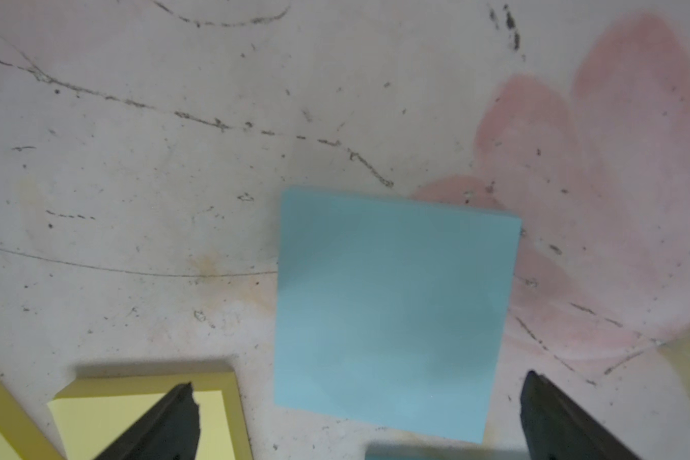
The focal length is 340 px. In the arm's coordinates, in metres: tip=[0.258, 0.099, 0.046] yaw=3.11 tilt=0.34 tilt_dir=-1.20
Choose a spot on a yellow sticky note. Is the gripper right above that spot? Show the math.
Yellow sticky note: pixel (99, 406)
Where the gripper would land: (369, 348)
Gap right in the image: about -0.110 m
Gap up in the image: about -0.033 m
Image right, in the arm's axes = (cos(yaw), sin(yaw)) = (cos(3.11), sin(3.11)) = (-1.000, 0.032)
Image up, in the arm's axes = (-sin(yaw), cos(yaw)) = (-0.032, -1.000)
Move = gap right * image right + gap up * image up = -0.110 * (-1.000, 0.032) + (-0.033) * (-0.032, -1.000) = (0.111, 0.029) m
Target = tip + move = (0.258, 0.099) + (0.111, 0.029) = (0.369, 0.128) m
Distance to move = sqrt(0.111^2 + 0.029^2) = 0.115 m
Lined up (within 0.02 m)? 0.115 >= 0.02, so no
